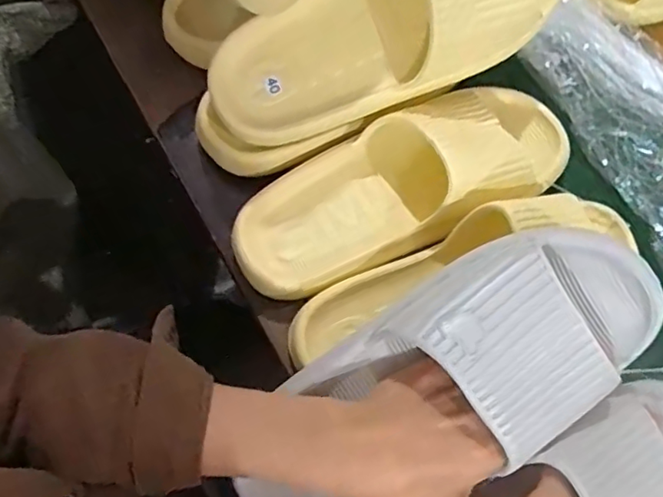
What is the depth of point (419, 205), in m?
0.376
